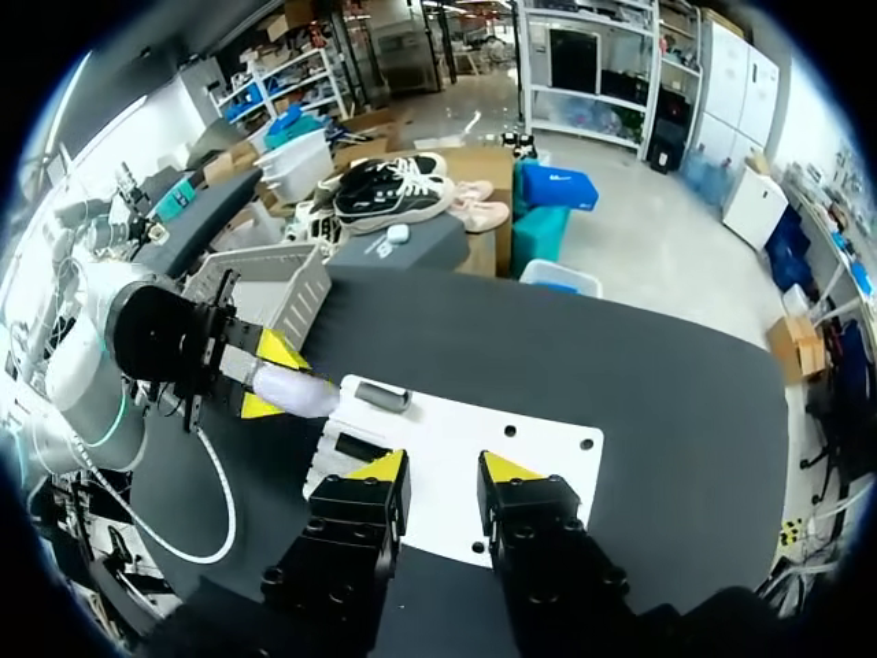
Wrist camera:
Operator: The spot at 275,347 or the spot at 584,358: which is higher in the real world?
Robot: The spot at 275,347.
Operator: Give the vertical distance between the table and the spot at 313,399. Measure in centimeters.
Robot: 16.3 centimeters.
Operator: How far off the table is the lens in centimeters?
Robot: 29.8 centimeters.
